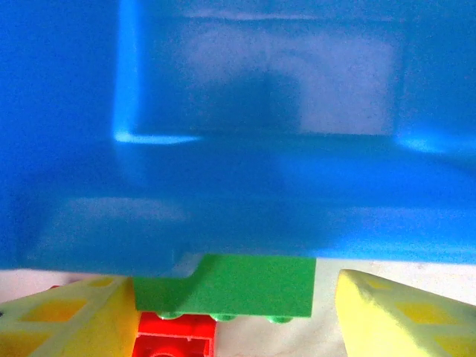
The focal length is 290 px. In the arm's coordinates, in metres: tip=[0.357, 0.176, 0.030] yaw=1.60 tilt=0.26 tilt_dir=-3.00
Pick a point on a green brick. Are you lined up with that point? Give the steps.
Green brick: at (238, 286)
Going straight down, the gripper lands at: (240, 283)
Gap right in the image ≈ -0.001 m
Gap up in the image ≈ 0.010 m
Image right, in the arm's axes = (cos(yaw), sin(yaw)) = (cos(1.60), sin(1.60)) = (-0.029, 1.000)
Image up, in the arm's axes = (-sin(yaw), cos(yaw)) = (-1.000, -0.029)
Move = gap right × image right + gap up × image up = -0.001 × (-0.029, 1.000) + 0.010 × (-1.000, -0.029) = (-0.010, -0.001) m
New position = tip + move = (0.357, 0.176) + (-0.010, -0.001) = (0.347, 0.175) m
Distance to move = √((-0.010)² + (-0.001)²) = 0.010 m
Lined up (within 0.02 m)? 0.010 < 0.02, so yes
